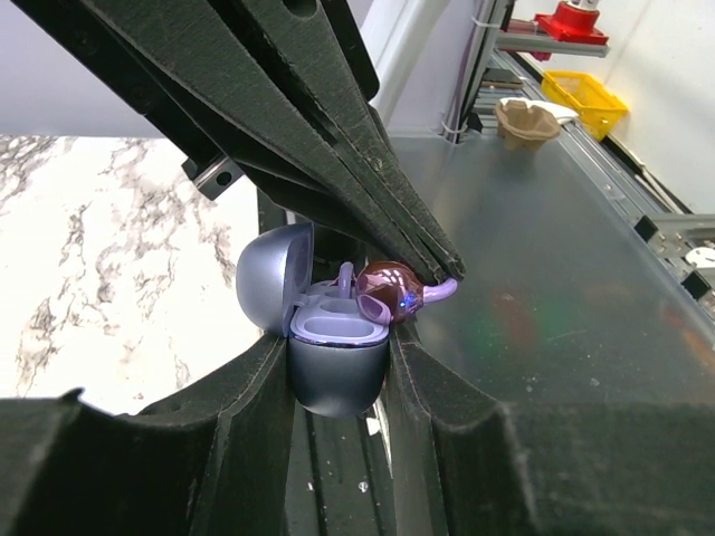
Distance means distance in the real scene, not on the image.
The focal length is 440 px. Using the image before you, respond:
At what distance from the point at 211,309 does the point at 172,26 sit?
1.234 ft

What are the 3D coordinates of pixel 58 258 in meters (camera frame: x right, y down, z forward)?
(-0.321, -0.016, 0.460)

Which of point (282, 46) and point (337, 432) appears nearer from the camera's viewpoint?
point (282, 46)

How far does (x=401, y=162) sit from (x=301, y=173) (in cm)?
57.0

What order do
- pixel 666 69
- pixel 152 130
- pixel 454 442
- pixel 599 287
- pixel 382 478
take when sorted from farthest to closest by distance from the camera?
pixel 666 69, pixel 152 130, pixel 599 287, pixel 382 478, pixel 454 442

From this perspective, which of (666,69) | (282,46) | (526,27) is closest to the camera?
(282,46)

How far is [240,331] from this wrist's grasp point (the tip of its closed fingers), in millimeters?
306

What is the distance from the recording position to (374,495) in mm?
347

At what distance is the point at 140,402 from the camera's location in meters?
0.37

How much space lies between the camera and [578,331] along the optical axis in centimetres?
49.4

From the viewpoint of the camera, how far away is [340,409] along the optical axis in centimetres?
11.5

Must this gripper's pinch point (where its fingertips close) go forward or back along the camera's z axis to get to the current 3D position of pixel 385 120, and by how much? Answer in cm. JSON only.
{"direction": "forward", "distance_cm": 25.6}

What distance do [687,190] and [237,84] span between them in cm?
267.8

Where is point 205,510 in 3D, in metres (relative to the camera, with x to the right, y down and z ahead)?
(-0.023, 0.035, 0.065)

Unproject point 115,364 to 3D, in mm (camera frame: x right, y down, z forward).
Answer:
(-220, 82, 389)

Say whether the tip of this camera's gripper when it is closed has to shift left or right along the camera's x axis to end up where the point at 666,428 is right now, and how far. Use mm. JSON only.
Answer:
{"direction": "right", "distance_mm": 29}

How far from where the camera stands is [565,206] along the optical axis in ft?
2.17

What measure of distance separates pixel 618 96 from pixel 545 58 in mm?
1745

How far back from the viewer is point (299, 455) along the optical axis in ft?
1.19

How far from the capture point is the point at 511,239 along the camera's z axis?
0.59m

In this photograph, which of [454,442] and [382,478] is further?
[382,478]

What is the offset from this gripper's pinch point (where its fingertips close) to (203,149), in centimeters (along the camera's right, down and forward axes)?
(-5.1, -6.4, 1.0)

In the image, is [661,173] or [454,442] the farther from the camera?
[661,173]

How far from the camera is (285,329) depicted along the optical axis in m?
0.11

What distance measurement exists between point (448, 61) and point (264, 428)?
69.8 centimetres

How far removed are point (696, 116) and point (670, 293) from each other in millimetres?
2113

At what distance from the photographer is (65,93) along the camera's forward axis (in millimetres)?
599
